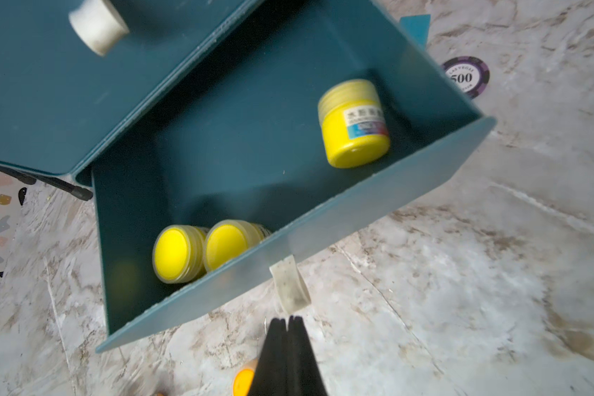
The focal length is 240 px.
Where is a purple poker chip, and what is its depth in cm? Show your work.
Pixel: (465, 77)
Edge pixels: (454, 57), (485, 88)
Size in pixels = sqrt((485 - 454)^2 + (88 - 57)^2) = 44 px
Real size ≈ 3.6 cm
Distance from the camera = focal length * real size / size in pixels = 240 * 3.6 / 44 = 19.6 cm
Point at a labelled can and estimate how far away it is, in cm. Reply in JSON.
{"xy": [355, 124], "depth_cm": 12.7}
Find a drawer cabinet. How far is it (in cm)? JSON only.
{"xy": [26, 93], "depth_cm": 10.2}
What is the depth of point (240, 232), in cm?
13.3
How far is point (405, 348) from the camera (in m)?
0.18
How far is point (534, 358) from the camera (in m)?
0.15
